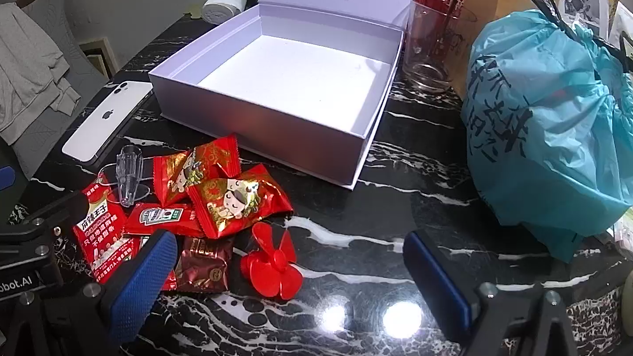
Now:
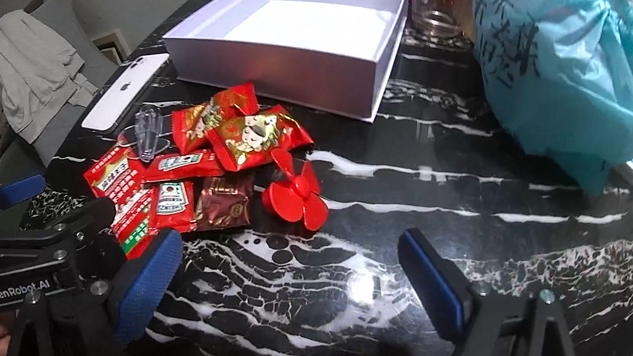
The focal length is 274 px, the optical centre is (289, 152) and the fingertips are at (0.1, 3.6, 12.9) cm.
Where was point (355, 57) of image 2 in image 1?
[342, 131]
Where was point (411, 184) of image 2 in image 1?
[384, 256]
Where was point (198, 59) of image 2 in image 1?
[181, 102]
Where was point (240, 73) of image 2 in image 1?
[224, 123]
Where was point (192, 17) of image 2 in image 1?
[179, 52]
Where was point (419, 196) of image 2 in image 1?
[390, 269]
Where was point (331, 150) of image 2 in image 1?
[309, 217]
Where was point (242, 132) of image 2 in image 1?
[224, 196]
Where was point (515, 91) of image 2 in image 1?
[498, 166]
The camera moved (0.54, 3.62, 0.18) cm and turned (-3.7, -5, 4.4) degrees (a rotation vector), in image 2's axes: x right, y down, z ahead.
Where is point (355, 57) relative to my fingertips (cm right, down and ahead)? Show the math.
In image 1: (342, 131)
Lens distortion: too large to triangulate
Depth by eye ≈ 17.4 cm
Right of the camera ≈ 4.5 cm
Down from the camera ≈ -6.4 cm
From the fingertips = (right, down, depth) - fingertips = (4.5, -6.4, 17.4) - (0.1, 3.6, 12.9) = (4.4, -10.0, 4.5) cm
If I closed now, would that point be between the fingertips? no
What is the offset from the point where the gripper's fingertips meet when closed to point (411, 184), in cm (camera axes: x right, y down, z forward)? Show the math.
In image 1: (384, 256)
Lens distortion: too large to triangulate
Depth by eye ≈ 17.9 cm
Right of the camera ≈ 8.6 cm
Down from the camera ≈ 2.3 cm
From the fingertips = (right, down, depth) - fingertips = (8.6, 2.3, 17.9) - (0.1, 3.6, 12.9) = (8.5, -1.3, 5.0) cm
If I closed now, would that point be between the fingertips? no
